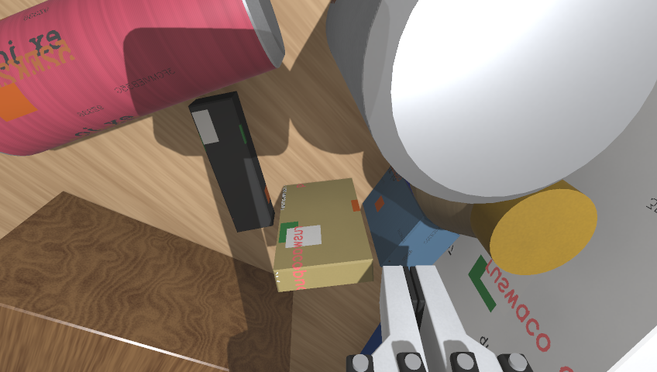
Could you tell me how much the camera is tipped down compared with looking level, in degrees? 61
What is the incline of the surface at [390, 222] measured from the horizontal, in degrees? 90
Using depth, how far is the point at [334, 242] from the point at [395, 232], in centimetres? 3.4
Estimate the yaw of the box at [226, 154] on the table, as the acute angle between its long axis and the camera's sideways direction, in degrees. 80
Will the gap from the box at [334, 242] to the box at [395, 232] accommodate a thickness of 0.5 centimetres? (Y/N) Y
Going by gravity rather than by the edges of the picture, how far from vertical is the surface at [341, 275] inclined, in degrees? 90
